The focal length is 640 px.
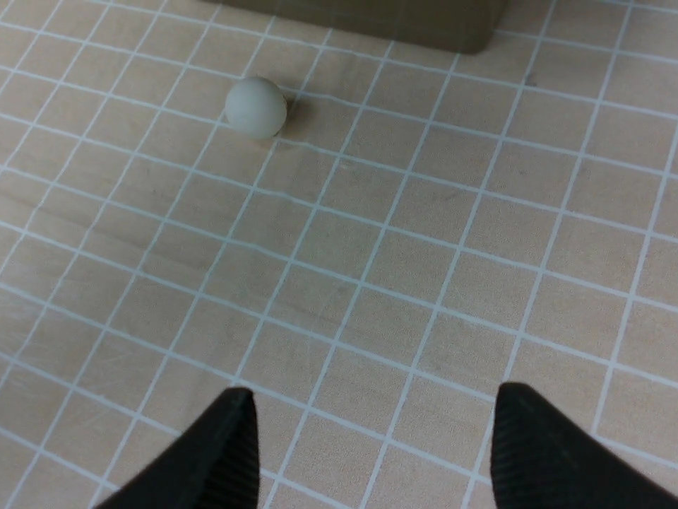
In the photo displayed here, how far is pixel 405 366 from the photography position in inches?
13.92

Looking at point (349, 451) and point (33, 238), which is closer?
point (349, 451)

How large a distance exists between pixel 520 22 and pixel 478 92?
0.06m

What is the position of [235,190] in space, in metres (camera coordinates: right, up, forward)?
(-0.068, 0.042, 0.422)

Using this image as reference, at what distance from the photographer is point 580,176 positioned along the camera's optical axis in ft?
1.23

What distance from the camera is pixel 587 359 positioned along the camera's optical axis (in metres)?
0.33

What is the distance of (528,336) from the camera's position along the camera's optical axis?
345 millimetres

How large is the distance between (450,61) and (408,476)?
10.35 inches

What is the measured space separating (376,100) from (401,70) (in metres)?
0.03

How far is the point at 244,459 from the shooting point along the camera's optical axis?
0.11 m

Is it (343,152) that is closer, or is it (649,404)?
(649,404)

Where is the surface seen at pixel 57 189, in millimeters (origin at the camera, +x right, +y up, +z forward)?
(-196, 45, 453)

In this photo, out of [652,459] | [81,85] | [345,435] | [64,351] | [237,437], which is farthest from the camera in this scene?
[81,85]

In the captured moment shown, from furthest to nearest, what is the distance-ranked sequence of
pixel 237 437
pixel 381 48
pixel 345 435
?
1. pixel 381 48
2. pixel 345 435
3. pixel 237 437

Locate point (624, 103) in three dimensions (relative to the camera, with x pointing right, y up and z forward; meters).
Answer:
(0.172, 0.091, 0.386)

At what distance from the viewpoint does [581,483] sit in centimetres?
8.0

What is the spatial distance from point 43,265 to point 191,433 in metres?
0.38

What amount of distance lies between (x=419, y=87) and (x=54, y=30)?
0.990 feet

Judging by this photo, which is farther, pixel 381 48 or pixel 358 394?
pixel 381 48

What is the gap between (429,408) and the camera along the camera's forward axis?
0.34 metres

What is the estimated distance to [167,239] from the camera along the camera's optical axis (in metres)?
0.42

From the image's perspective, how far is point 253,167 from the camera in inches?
16.76

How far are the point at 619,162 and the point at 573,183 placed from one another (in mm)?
29
